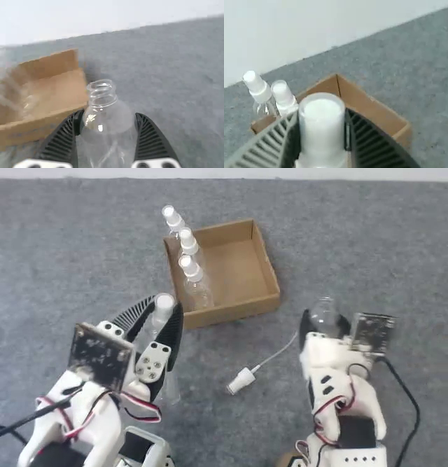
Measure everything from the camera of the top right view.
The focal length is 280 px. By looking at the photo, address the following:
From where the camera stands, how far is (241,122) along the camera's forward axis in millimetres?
482

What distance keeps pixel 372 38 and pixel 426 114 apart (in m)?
0.24

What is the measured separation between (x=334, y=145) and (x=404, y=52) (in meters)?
0.46

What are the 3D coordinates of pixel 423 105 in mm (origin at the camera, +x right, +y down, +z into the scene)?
(141, 34, 457)

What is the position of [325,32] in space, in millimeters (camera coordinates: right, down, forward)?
(-23, -114, 616)

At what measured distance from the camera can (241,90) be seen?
0.55 m

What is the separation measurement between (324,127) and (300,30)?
1.634ft

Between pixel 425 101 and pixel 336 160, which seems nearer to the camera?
pixel 336 160

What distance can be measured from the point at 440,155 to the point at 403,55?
0.745 ft

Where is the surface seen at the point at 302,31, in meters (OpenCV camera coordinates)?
(-0.073, -0.112, 0.597)

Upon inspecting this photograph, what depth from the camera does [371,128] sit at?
0.11m

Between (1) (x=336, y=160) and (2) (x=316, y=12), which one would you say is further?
(2) (x=316, y=12)

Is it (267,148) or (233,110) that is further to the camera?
(233,110)

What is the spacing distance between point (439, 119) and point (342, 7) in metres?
0.31

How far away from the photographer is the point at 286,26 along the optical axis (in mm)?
575

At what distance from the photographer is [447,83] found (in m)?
0.48

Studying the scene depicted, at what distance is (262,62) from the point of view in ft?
1.98

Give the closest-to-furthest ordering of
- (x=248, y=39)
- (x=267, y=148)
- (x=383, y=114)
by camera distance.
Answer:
1. (x=267, y=148)
2. (x=383, y=114)
3. (x=248, y=39)

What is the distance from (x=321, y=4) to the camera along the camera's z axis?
22.69 inches

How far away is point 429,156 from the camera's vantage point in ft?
1.27

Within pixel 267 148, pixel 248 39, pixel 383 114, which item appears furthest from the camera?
pixel 248 39

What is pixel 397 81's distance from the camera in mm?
503

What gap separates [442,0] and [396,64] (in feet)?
0.89
